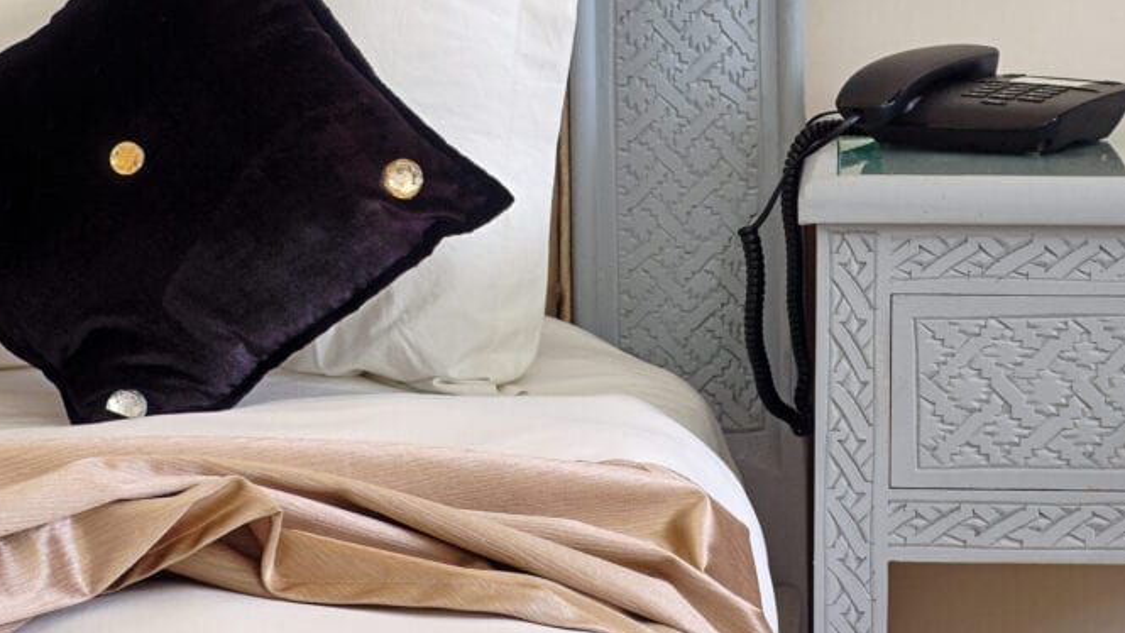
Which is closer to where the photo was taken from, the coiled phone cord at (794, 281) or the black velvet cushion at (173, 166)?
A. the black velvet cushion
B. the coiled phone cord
A.
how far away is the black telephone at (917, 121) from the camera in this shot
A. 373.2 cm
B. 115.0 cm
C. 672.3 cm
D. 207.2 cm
D.
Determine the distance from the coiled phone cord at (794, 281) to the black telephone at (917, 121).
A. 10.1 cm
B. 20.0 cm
B.
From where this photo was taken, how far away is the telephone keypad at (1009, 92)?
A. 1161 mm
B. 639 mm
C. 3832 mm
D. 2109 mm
D.
